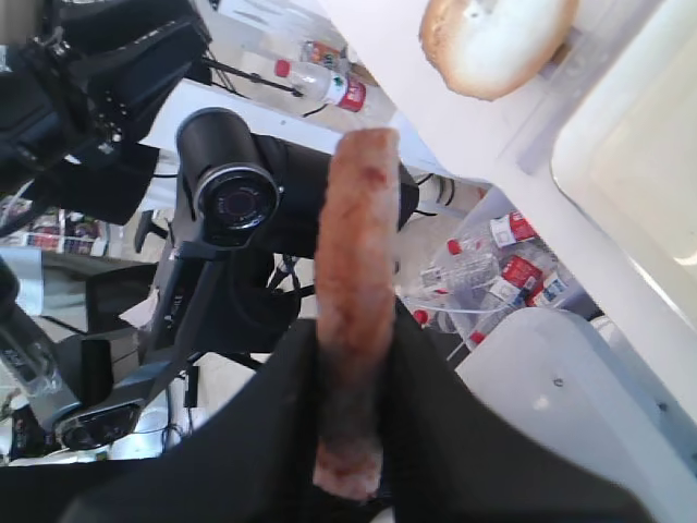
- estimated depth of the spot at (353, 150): 4.5 inches
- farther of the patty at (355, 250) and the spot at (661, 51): The spot at (661, 51)
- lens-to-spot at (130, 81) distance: 12.6 inches
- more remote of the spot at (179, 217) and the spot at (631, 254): The spot at (179, 217)
